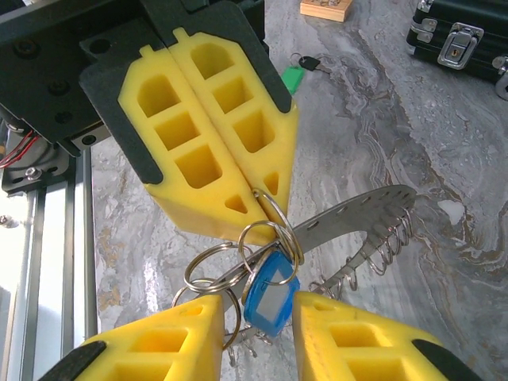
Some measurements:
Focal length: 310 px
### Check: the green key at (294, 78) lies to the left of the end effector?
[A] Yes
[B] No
[B]

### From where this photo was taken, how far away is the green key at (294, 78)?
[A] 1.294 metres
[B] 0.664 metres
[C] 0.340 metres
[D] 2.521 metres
[C]

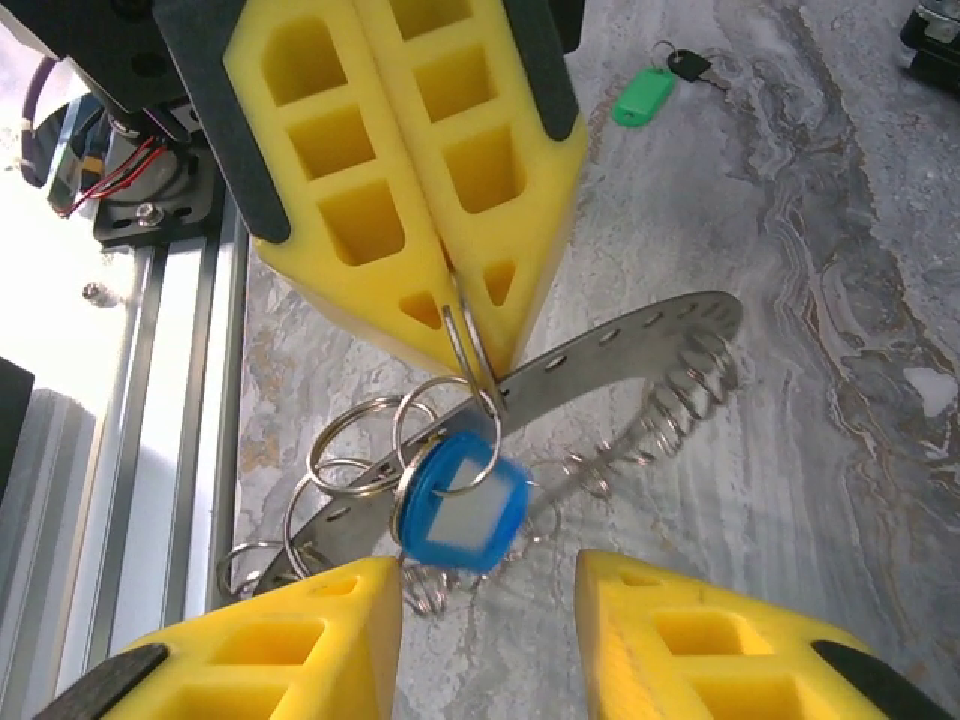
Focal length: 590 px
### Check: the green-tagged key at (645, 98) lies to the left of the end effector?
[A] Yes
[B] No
[B]

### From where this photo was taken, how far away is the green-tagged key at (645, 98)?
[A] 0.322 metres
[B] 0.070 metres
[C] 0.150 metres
[A]

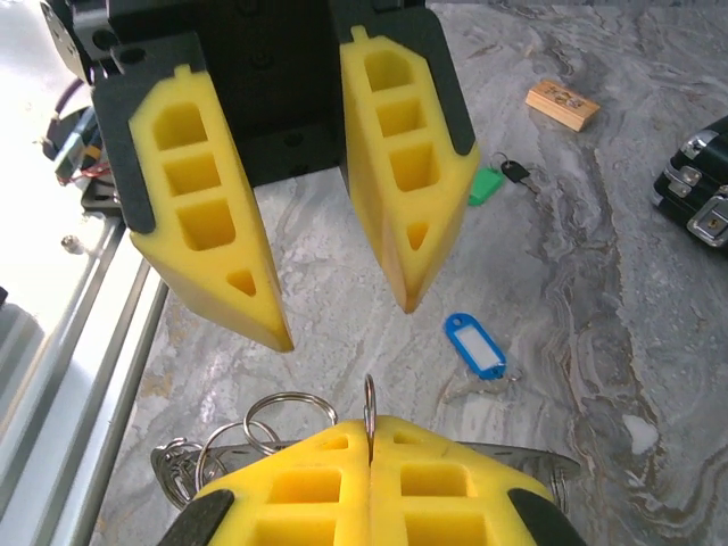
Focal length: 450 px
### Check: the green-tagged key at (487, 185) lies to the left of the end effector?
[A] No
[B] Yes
[A]

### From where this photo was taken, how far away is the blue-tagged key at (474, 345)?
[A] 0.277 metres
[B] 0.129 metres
[A]

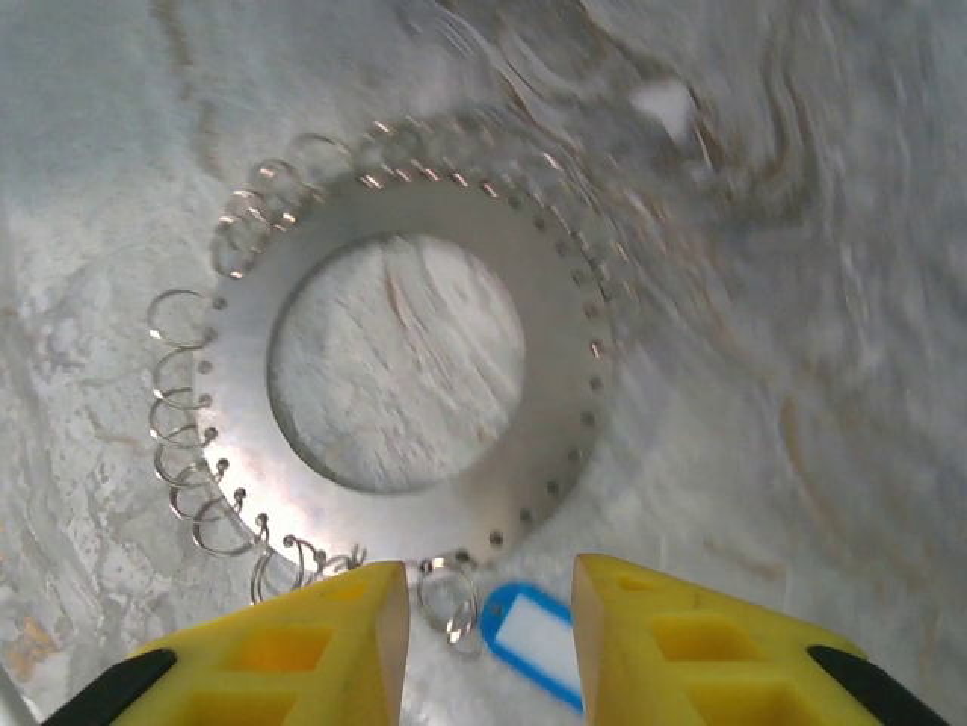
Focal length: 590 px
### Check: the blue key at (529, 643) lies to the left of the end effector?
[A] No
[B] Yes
[A]

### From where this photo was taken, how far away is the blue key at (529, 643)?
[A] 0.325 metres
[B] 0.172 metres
[B]

